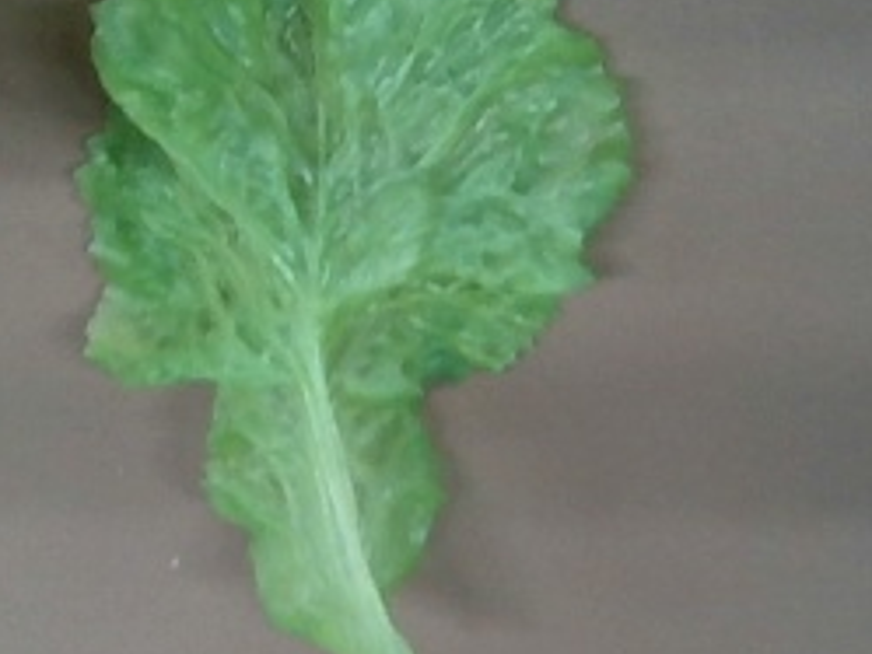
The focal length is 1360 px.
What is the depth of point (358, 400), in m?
0.308
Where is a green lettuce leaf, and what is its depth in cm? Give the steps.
Location: (358, 162)
Edges: (81, 171), (522, 352)
Size in the image = sqrt((522 - 81)^2 + (352 - 171)^2) = 477 px
Actual size: about 10.7 cm
Distance = focal length * actual size / size in the image = 1360 * 10.7 / 477 = 30.5 cm
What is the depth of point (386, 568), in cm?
32.4
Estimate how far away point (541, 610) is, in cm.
35.5
